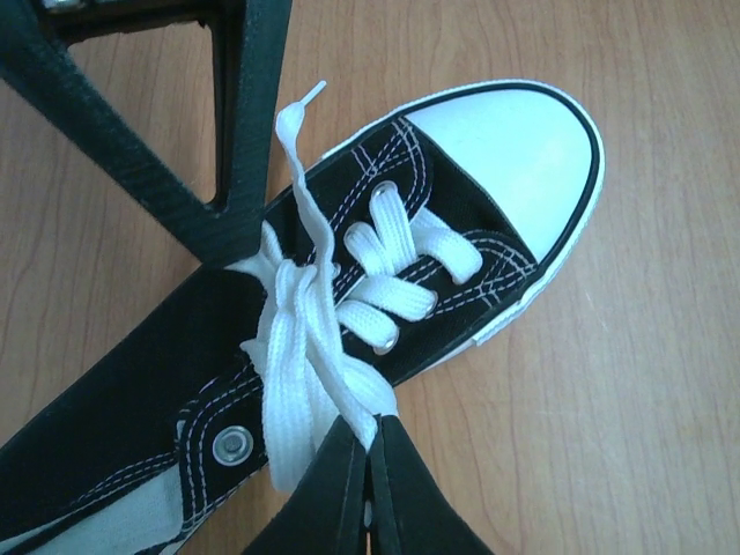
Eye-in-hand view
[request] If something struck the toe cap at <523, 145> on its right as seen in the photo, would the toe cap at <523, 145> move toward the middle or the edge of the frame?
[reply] the middle
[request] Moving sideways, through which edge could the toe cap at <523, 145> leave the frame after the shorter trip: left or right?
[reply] right
